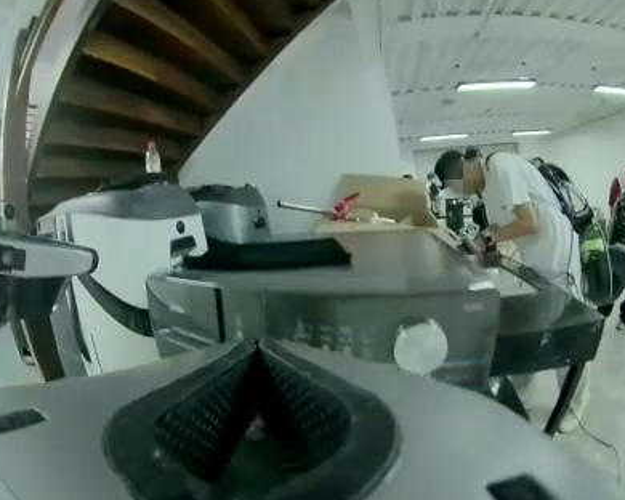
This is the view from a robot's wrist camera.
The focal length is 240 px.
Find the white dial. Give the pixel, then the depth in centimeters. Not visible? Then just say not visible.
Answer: (419, 345), 29.4 centimetres
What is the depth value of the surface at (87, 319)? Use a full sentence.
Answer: The camera's distance to the surface at (87, 319) comes out to 60.7 centimetres.
